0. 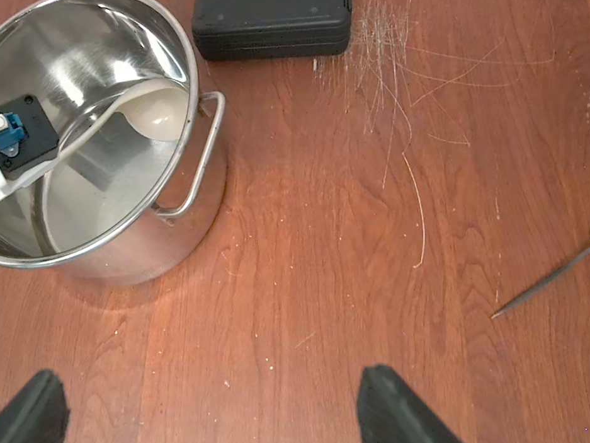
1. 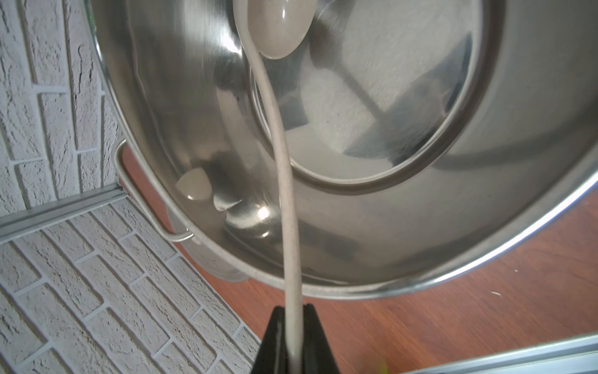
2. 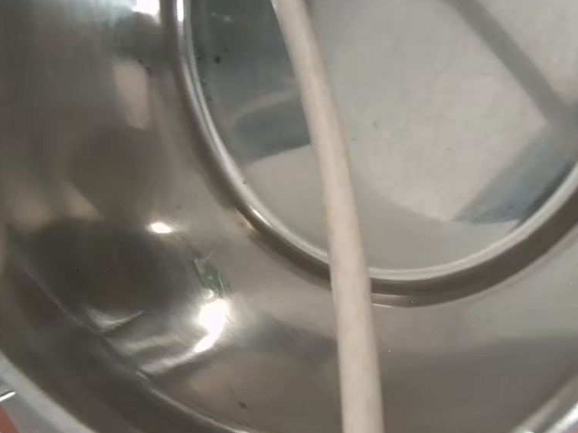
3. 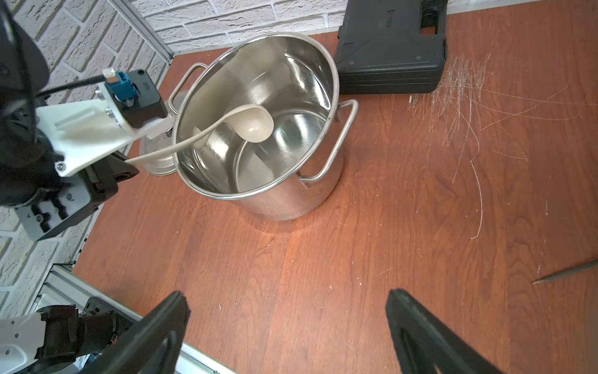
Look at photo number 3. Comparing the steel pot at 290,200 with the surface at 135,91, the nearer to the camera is the surface at 135,91.
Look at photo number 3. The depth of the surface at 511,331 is 0.26 m.
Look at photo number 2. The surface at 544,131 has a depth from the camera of 0.23 m.
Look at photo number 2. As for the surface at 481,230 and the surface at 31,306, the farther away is the surface at 481,230.
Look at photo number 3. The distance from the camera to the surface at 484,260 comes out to 0.29 m.
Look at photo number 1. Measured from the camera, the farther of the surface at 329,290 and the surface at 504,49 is the surface at 504,49.
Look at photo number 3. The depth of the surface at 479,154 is 0.33 m.
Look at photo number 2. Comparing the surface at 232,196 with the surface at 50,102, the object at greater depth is the surface at 232,196.
